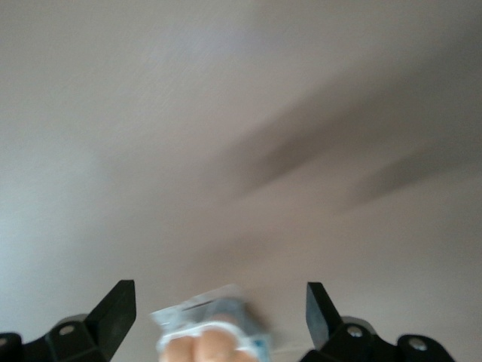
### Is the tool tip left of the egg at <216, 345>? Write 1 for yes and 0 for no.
0

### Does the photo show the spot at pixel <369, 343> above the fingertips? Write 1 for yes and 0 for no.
0.

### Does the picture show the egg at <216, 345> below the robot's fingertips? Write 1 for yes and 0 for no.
1.

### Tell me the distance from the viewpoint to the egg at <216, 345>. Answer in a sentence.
The distance between the camera and the egg at <216, 345> comes out to 294 mm.

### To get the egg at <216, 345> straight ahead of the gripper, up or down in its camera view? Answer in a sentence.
As shown by the wrist cam, the gripper reaches the egg at <216, 345> in aim by moving down.

